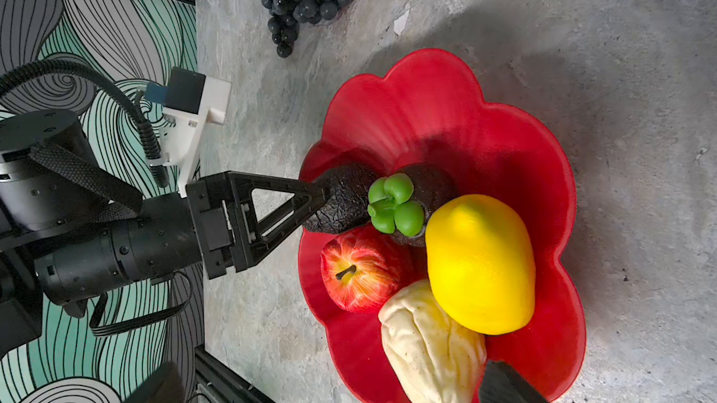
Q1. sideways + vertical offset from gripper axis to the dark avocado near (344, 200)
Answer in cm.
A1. To line the gripper up with the dark avocado near (344, 200) in its own frame, it should move 1.6 cm to the right and 6.6 cm down.

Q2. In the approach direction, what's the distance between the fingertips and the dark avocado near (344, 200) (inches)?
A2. The along-axis distance from the fingertips to the dark avocado near (344, 200) works out to 7.9 in.

